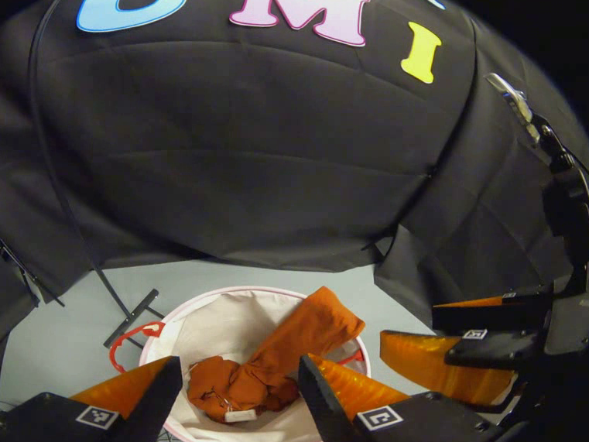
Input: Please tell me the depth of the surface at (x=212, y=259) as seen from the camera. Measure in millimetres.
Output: Estimated at 1007 mm.
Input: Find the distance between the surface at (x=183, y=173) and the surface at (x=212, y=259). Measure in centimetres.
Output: My estimate is 52.1 cm.
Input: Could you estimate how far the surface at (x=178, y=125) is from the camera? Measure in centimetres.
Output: About 51.2 cm.
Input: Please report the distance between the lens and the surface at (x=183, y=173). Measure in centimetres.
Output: Around 61.7 cm.
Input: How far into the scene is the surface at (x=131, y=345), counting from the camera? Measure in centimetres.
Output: About 62.3 cm.
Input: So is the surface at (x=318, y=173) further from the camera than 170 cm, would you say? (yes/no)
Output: No.
